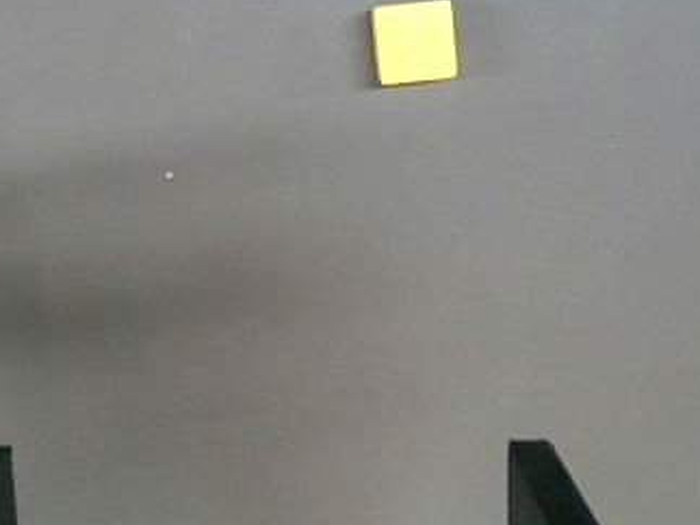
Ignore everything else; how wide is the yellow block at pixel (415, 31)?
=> 4.9 cm.
